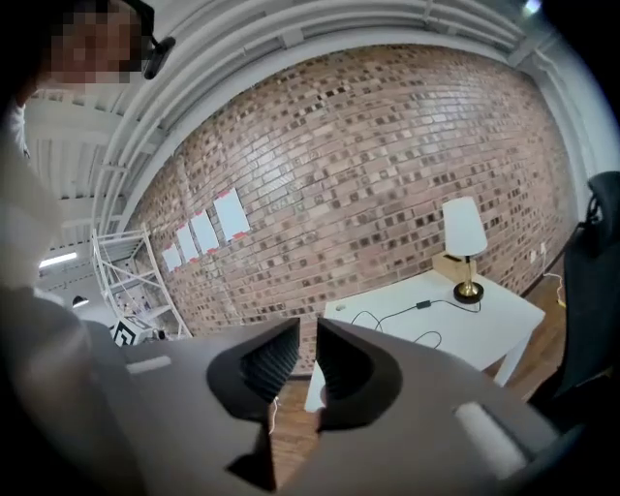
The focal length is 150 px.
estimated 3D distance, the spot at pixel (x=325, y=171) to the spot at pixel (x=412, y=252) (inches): 25.5
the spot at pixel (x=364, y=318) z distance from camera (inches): 23.5
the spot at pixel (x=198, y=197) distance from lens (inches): 36.3
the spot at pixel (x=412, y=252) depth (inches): 28.0
